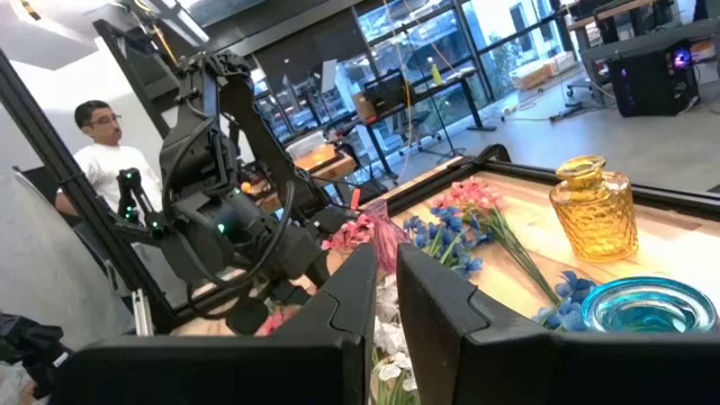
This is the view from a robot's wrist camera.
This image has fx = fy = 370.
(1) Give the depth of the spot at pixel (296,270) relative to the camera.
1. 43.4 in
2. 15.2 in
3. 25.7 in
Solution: 2
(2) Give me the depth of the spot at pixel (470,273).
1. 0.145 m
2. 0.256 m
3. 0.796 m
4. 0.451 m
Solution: 4
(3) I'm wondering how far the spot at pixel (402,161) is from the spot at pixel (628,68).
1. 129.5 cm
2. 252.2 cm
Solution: 2
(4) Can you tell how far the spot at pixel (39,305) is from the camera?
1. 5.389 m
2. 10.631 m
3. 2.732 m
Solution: 3
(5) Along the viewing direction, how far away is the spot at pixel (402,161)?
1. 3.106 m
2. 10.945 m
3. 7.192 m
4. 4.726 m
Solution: 4
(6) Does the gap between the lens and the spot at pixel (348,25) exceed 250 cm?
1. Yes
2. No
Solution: 1
